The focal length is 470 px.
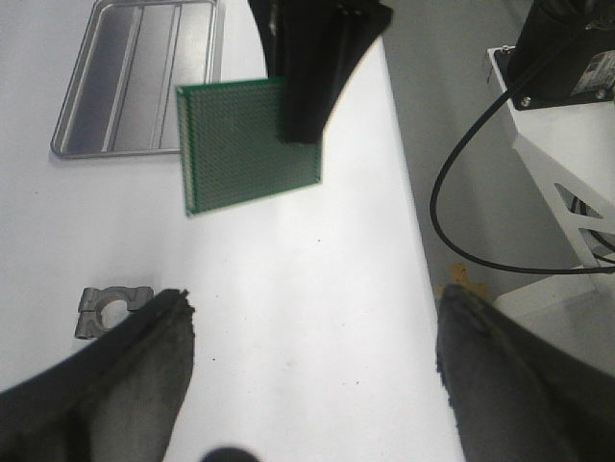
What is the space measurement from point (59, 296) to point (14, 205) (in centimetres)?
10.8

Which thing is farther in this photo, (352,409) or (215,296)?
(215,296)

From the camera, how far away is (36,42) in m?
0.538

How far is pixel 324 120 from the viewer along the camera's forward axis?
0.761 ft

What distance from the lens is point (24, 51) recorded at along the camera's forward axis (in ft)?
1.741

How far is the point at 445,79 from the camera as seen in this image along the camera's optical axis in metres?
1.521

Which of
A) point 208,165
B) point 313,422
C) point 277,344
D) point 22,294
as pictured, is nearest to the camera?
point 208,165

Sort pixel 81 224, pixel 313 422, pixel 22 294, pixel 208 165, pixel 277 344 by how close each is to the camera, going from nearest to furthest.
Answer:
pixel 208 165
pixel 313 422
pixel 277 344
pixel 22 294
pixel 81 224

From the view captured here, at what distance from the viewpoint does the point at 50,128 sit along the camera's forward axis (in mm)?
469

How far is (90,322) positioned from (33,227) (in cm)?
11.7

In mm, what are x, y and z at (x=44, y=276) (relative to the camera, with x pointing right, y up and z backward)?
(-214, -54, -385)

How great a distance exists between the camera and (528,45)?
42.3cm

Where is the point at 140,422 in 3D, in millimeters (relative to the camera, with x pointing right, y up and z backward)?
(-31, -40, -89)

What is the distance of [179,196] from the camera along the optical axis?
1.384 feet

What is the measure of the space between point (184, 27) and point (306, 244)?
0.313 metres

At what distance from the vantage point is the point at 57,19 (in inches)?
21.99

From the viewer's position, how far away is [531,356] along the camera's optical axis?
0.079 metres

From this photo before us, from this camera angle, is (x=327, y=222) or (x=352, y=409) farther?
(x=327, y=222)

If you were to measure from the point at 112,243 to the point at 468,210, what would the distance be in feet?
3.569

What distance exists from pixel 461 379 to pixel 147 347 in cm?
6.5

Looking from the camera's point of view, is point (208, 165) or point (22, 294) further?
point (22, 294)

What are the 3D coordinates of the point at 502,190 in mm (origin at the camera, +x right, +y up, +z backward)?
(543, 55, -1327)

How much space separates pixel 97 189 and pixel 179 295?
361mm
